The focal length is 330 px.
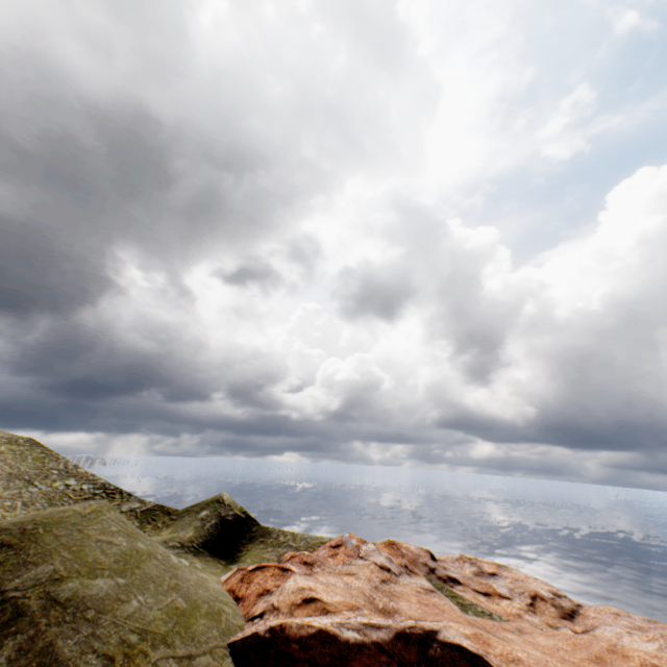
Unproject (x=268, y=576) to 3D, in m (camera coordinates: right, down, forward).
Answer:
(-3.96, 14.81, 20.30)

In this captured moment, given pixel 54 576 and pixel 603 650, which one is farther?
pixel 603 650

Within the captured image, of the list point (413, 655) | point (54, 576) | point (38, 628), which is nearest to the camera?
point (38, 628)

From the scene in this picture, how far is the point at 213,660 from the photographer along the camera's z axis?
13.7 metres

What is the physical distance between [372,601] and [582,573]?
3320 inches

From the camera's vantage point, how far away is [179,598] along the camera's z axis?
1525 cm

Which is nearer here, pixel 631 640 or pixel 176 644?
pixel 176 644

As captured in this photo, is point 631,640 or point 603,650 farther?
point 631,640

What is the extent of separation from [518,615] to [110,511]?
33593mm

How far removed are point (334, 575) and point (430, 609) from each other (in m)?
6.78

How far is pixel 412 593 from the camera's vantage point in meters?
23.7

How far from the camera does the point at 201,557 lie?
2892cm

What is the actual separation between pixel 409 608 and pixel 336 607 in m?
6.74

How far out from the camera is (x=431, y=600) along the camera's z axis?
23.7m

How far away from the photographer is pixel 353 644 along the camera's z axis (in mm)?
15016

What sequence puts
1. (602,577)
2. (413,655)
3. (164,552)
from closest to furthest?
(413,655) < (164,552) < (602,577)

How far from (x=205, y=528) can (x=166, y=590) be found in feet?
63.5

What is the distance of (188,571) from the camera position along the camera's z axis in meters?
18.3

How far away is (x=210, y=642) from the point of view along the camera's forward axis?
14328 mm

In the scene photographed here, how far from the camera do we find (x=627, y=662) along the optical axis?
22.8 metres

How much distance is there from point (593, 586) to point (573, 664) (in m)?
66.2

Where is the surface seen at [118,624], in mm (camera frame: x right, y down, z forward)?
(-7996, 10822, 12391)

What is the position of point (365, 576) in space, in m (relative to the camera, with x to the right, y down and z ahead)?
(2.19, 16.75, 22.95)
